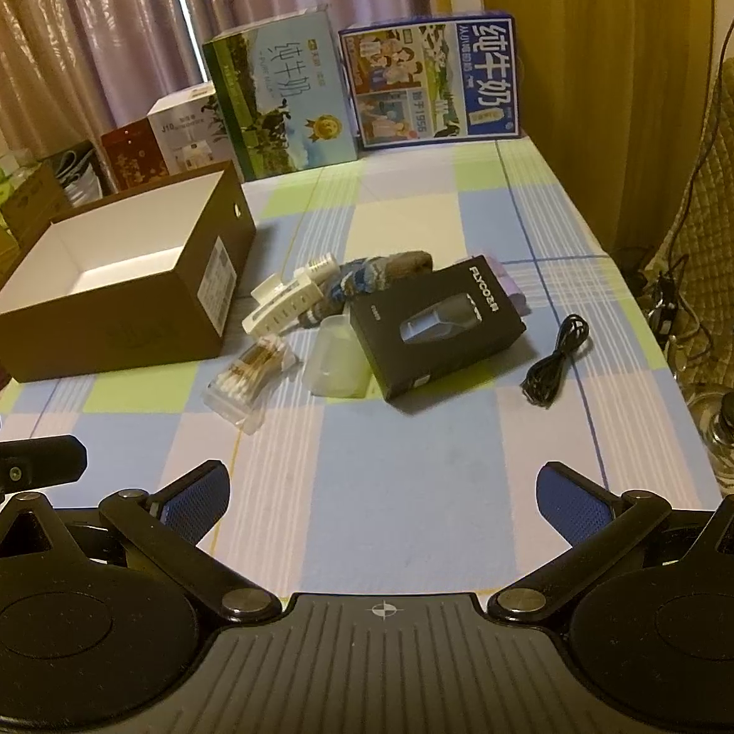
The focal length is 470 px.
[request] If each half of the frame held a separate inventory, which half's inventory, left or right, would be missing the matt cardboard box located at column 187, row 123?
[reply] right
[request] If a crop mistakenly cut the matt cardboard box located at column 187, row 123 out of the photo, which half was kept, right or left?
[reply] right
